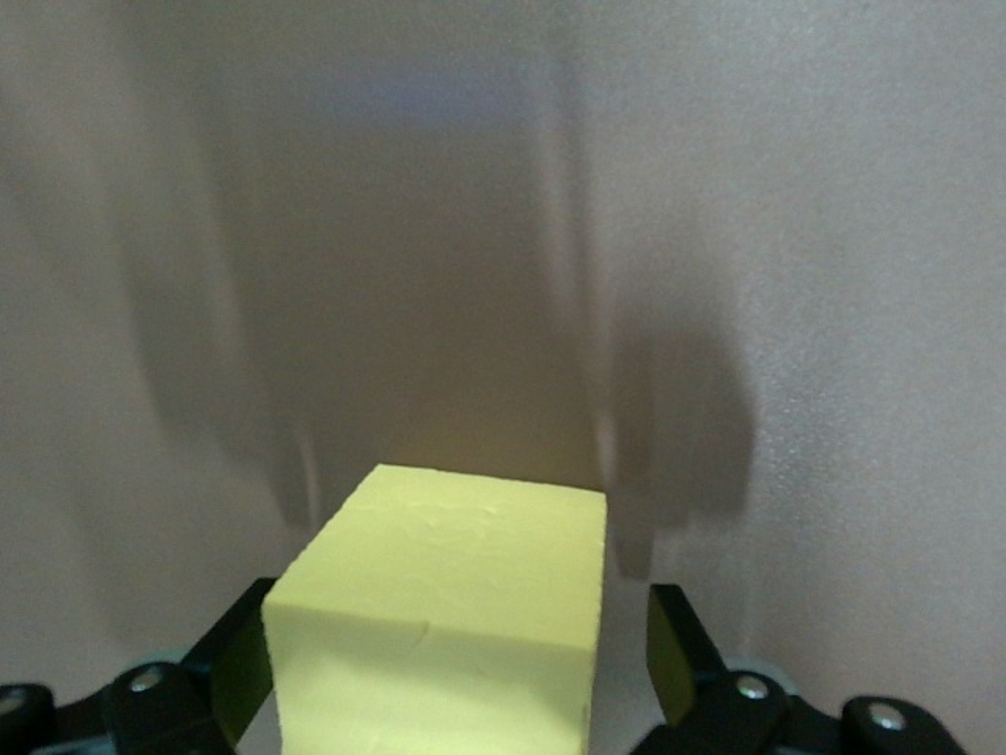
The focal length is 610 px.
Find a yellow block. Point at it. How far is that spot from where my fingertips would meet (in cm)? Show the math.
Where the fingertips would meet: pixel (469, 614), depth ≈ 16.4 cm
Yellow block: pixel (431, 628), depth ≈ 10.6 cm
Forward = object depth - fingertip depth = 10.6 - 16.4 = -5.8 cm
Right of the fingertips ≈ -0.3 cm
Down from the fingertips ≈ -1.9 cm
Distance = √(forward² + right² + down²) = √((-5.8)² + (-0.3)² + (-1.9)²) = 6.1 cm
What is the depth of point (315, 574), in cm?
11.8
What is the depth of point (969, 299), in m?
0.128
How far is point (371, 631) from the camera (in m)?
0.108
